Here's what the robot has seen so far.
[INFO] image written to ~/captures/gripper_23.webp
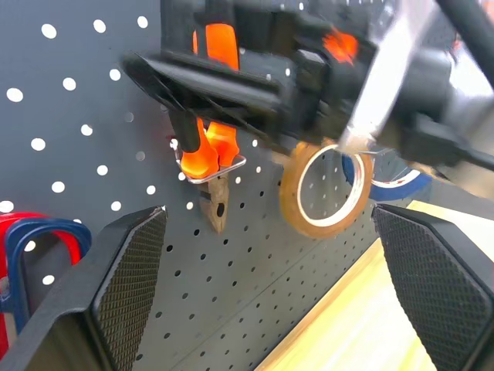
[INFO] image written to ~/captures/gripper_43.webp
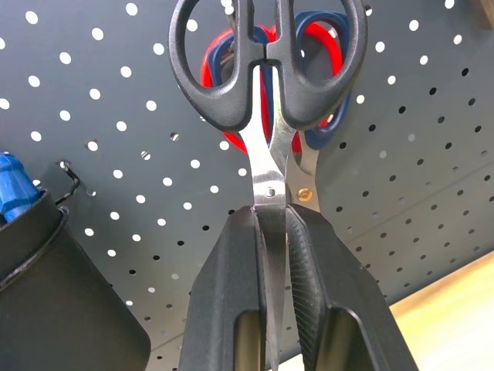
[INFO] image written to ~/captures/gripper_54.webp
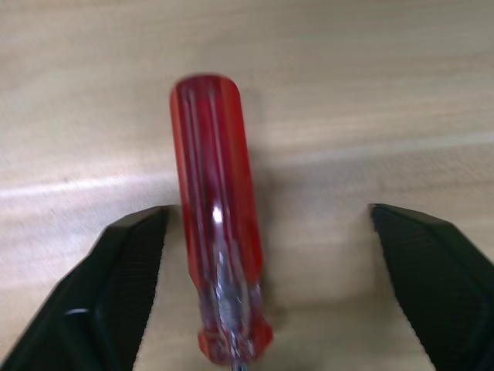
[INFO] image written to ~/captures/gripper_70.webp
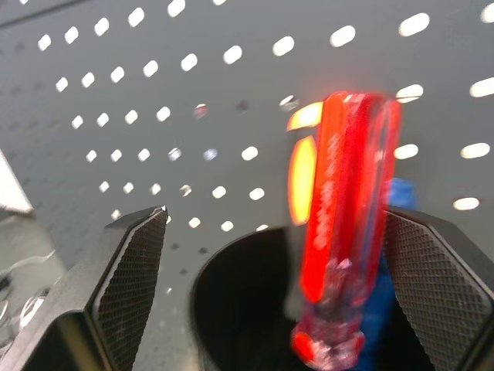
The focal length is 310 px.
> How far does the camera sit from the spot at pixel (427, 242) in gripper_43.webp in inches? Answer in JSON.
{"value_in": 10.8}
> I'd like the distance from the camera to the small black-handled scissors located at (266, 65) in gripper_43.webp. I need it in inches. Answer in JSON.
{"value_in": 3.8}
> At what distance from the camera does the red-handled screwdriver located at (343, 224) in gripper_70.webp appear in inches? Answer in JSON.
{"value_in": 3.3}
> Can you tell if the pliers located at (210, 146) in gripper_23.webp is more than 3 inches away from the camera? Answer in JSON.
{"value": true}
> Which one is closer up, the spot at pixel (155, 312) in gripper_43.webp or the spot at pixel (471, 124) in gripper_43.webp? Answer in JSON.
{"value": "spot at pixel (471, 124) in gripper_43.webp"}
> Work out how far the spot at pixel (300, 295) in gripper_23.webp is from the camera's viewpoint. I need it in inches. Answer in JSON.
{"value_in": 14.6}
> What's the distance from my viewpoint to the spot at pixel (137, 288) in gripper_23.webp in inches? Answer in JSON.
{"value_in": 3.0}
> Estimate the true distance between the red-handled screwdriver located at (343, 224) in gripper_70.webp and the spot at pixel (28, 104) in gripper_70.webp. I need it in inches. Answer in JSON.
{"value_in": 8.2}
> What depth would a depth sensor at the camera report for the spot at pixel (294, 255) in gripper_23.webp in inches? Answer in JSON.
{"value_in": 13.2}
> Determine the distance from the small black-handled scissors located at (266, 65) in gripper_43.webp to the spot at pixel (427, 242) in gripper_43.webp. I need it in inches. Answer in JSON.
{"value_in": 10.0}
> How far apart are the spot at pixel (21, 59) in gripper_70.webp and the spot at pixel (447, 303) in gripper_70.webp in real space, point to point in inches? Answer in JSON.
{"value_in": 9.2}
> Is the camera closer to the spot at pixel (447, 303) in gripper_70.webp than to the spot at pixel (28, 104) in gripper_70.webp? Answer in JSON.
{"value": true}
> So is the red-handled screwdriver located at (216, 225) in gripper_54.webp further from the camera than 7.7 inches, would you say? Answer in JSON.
{"value": false}
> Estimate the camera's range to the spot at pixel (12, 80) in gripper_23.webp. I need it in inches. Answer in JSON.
{"value_in": 5.4}
